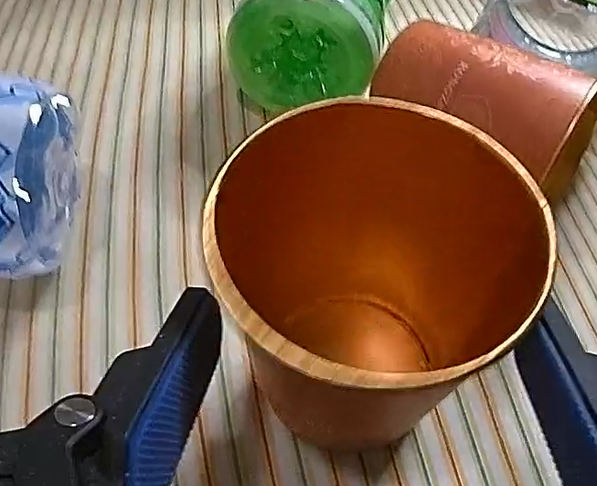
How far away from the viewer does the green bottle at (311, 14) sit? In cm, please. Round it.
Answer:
21 cm
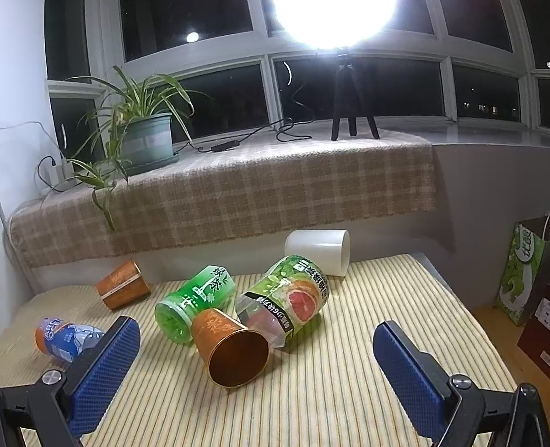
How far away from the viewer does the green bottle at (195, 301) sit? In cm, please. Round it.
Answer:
34 cm
